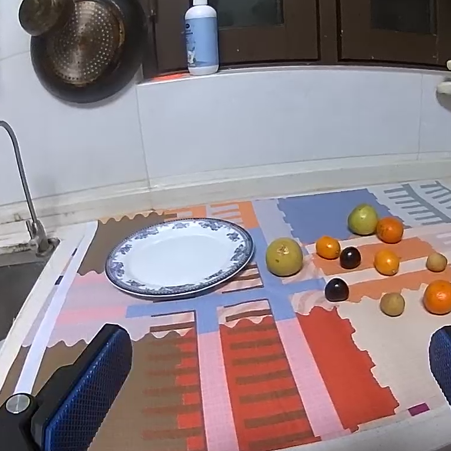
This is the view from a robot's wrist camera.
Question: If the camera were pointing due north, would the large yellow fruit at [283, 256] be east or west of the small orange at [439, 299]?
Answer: west

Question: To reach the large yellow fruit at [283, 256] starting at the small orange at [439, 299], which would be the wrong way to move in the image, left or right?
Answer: right

